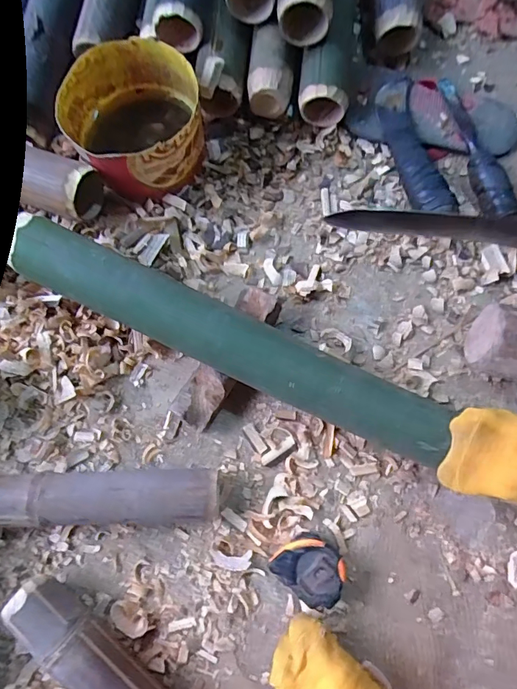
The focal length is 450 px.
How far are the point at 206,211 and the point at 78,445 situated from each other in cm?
31.1

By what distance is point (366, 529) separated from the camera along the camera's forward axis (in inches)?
18.72

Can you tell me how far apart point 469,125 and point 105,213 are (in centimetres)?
45.8

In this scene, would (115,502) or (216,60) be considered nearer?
(115,502)

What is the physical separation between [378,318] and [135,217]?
1.016ft

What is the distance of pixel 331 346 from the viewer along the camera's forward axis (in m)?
0.515

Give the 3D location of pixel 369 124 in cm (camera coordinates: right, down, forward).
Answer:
(13.7, -27.4, 55.9)

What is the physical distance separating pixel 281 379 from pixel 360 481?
6.04 inches

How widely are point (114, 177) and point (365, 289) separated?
0.321 meters

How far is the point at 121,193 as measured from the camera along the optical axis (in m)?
0.545

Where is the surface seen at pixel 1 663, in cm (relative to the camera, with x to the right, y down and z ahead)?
(-26.0, 32.3, 45.6)

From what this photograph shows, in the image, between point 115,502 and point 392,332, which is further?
point 392,332

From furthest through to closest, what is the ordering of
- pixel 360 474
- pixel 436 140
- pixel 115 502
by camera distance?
pixel 436 140 > pixel 360 474 > pixel 115 502

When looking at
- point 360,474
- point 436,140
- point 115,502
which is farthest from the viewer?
point 436,140

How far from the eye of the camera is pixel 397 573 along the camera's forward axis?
0.466 meters

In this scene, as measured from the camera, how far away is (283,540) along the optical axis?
1.552ft

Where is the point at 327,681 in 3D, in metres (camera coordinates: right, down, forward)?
(0.062, 0.300, 0.401)

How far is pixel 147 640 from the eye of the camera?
0.457 metres

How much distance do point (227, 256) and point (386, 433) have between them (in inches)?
10.80

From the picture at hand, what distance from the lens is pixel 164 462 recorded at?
50.1cm

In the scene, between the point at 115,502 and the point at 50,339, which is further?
the point at 50,339

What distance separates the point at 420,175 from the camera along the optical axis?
51.5 centimetres

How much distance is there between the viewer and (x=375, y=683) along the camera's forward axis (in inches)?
16.08
